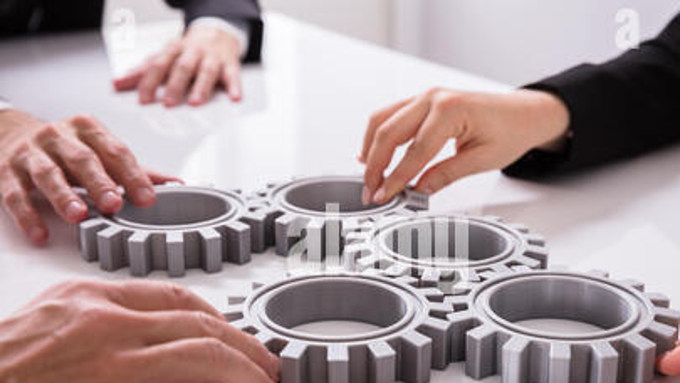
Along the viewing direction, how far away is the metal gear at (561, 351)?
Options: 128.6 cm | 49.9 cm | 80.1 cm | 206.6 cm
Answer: 80.1 cm
